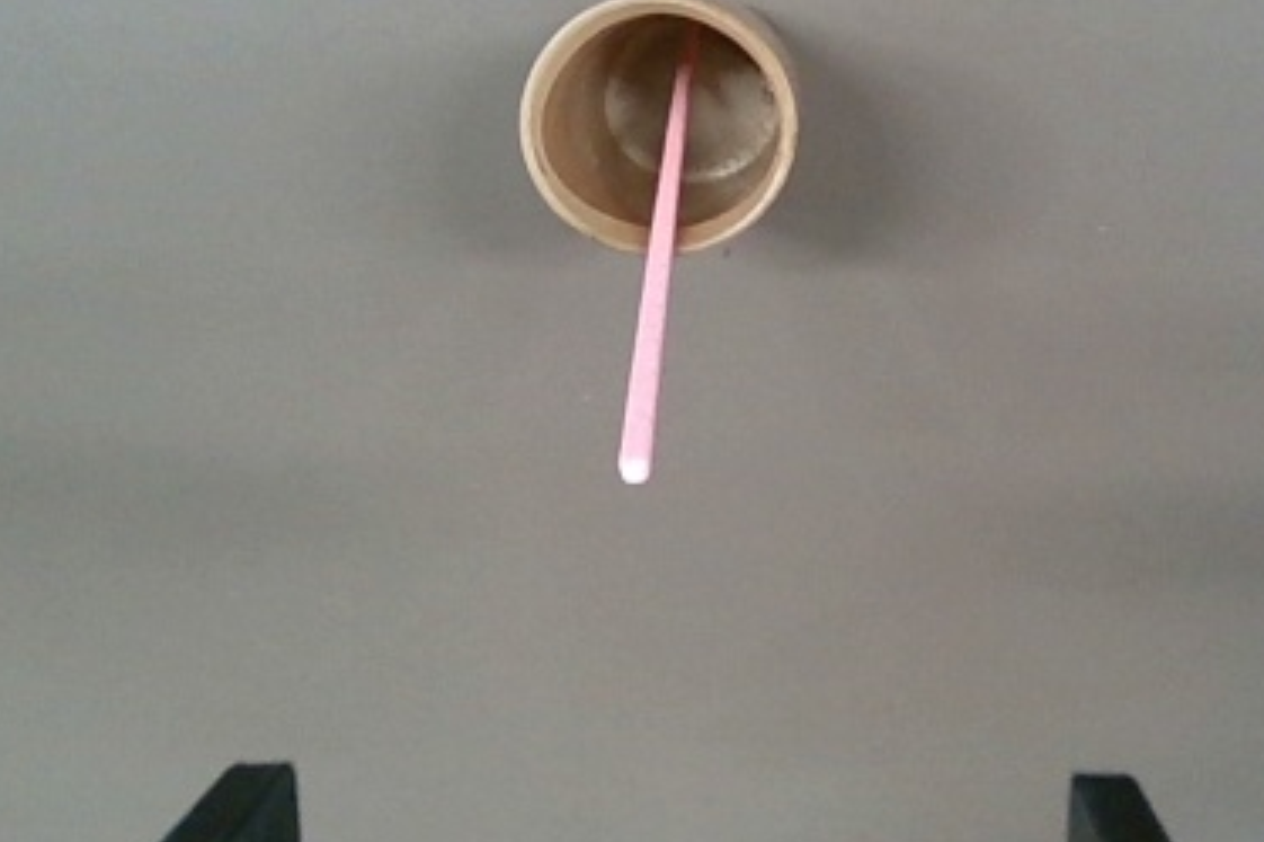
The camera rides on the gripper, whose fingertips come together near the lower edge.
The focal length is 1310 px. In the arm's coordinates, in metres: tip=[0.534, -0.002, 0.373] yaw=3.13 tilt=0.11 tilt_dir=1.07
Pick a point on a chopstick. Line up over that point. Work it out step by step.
Chopstick: pixel (657, 295)
Going straight down, the gripper lands at: (793, 277)
Gap right in the picture ≈ -0.036 m
Gap up in the picture ≈ 0.021 m
Picture right, in the arm's axes = (cos(yaw), sin(yaw)) = (cos(3.13), sin(3.13)) = (-1.000, 0.012)
Picture up, in the arm's axes = (-sin(yaw), cos(yaw)) = (-0.012, -1.000)
Move = gap right · picture right + gap up · picture up = -0.036 · (-1.000, 0.012) + 0.021 · (-0.012, -1.000) = (0.036, -0.021) m
Goal = tip + move = (0.534, -0.002) + (0.036, -0.021) = (0.570, -0.023) m
Distance to move = √(0.036² + (-0.021)²) = 0.042 m
Lined up before moving (within 0.02 m)? 0.042 ≥ 0.02, so no
